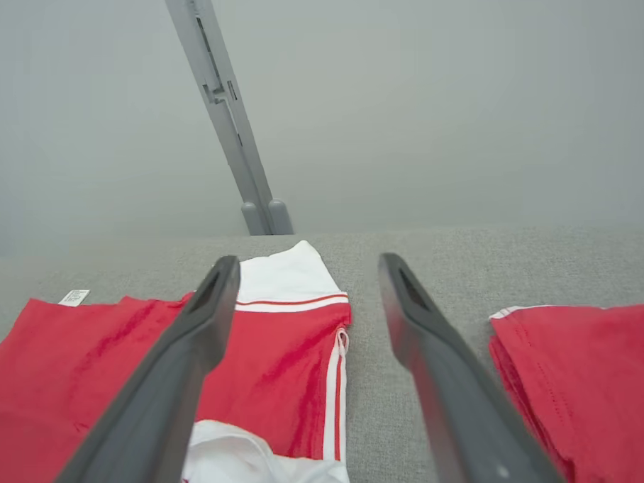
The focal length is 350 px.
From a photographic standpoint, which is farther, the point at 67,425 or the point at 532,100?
the point at 532,100

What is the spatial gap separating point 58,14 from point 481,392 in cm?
86.8

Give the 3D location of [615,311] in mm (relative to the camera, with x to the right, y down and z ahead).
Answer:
(204, 48, 252)

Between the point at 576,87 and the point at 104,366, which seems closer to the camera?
the point at 104,366

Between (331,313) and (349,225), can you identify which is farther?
(349,225)

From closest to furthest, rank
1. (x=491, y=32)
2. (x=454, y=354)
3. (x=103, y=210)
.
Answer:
(x=454, y=354), (x=491, y=32), (x=103, y=210)

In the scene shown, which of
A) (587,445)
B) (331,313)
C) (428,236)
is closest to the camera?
(587,445)

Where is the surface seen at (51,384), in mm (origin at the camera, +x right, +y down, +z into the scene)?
(-268, 142, 322)

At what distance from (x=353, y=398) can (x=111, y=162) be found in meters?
0.802

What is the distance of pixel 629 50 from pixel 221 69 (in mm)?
661

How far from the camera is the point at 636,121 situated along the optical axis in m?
0.603

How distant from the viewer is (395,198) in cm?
76.1

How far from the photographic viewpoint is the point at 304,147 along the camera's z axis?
0.711 metres

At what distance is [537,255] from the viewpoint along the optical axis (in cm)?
36.7

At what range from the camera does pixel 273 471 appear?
0.647 feet

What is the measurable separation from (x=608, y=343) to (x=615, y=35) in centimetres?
54.1

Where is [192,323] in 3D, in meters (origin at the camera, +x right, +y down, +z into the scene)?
(-0.030, 0.019, 0.079)

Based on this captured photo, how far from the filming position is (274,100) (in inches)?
25.83

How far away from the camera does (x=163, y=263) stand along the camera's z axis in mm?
463

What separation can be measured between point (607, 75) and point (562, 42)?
9.6cm

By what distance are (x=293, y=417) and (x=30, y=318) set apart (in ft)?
1.213

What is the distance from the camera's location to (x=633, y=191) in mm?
683

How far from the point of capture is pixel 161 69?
25.37 inches
